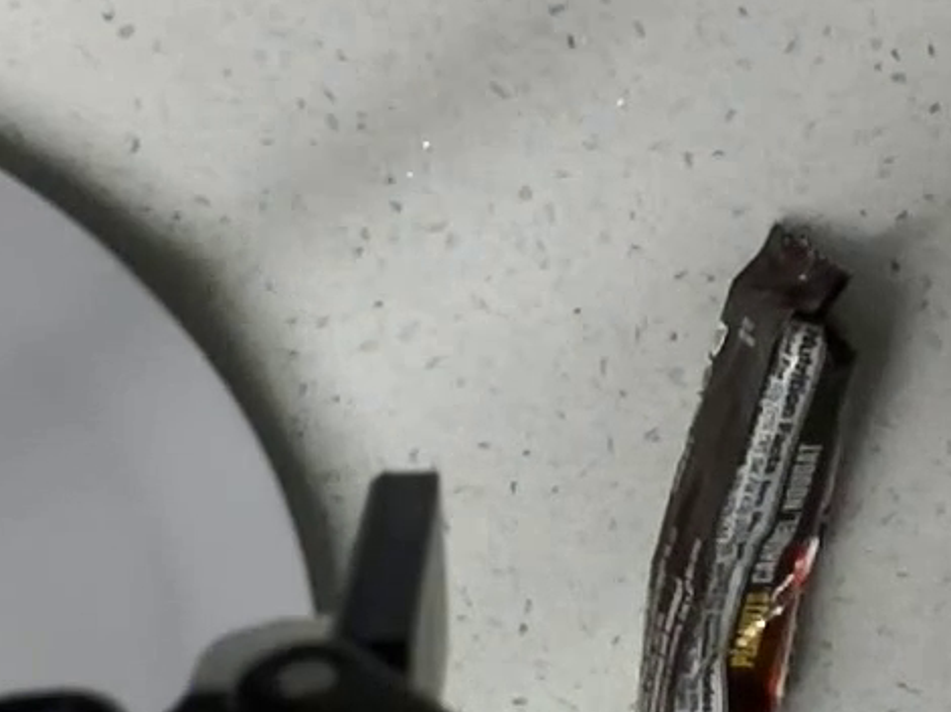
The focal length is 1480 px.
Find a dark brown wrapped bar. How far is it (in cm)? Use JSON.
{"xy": [743, 537], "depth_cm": 31.2}
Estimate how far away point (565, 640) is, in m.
0.35
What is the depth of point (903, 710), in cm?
35.8
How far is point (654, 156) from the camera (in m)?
0.31
